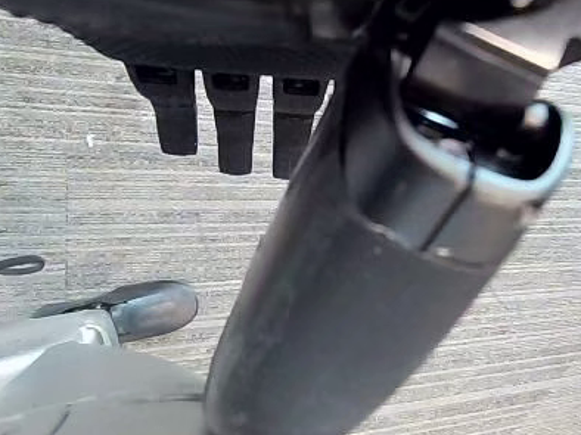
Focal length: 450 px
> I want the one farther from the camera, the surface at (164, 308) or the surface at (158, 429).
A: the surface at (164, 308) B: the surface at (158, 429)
A
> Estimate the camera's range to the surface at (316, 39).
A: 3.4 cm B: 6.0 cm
B
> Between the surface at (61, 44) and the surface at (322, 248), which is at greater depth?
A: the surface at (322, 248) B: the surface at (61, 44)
B
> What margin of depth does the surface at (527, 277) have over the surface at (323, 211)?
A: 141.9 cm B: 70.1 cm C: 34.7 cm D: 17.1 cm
B
